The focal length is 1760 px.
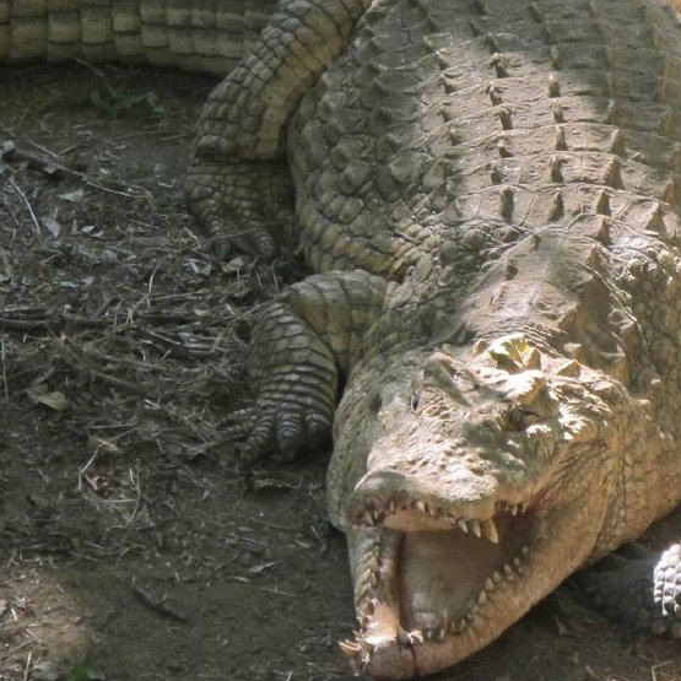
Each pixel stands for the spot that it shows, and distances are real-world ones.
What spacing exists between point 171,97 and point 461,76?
3.62 ft

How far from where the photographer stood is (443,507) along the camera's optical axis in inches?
132

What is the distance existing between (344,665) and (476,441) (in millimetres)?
534

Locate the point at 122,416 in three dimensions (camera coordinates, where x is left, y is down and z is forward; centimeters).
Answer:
(51, 18, 415)

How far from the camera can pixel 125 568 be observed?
3762 millimetres

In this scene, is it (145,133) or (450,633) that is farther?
(145,133)

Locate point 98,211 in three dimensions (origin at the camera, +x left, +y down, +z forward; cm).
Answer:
(67, -36, 485)

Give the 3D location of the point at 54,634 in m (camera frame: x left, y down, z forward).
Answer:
(0.57, 0.59, 3.55)

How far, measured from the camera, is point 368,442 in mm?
3798

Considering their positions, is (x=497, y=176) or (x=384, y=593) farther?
(x=497, y=176)

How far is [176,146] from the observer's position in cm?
520

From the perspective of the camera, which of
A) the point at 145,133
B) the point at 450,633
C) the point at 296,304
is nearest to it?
the point at 450,633

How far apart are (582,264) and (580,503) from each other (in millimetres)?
597

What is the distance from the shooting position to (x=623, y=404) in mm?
3863

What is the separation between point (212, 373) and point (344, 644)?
1.06m

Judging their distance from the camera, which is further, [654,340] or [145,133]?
[145,133]

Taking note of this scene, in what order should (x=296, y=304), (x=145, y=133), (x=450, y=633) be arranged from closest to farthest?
(x=450, y=633), (x=296, y=304), (x=145, y=133)

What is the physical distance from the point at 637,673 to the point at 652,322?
83cm

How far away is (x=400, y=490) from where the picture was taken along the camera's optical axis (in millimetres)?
3352

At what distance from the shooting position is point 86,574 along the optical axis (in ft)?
12.2

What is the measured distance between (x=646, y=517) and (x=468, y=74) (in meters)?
1.36

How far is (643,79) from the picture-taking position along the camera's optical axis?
4.61 metres

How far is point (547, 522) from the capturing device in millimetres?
3652
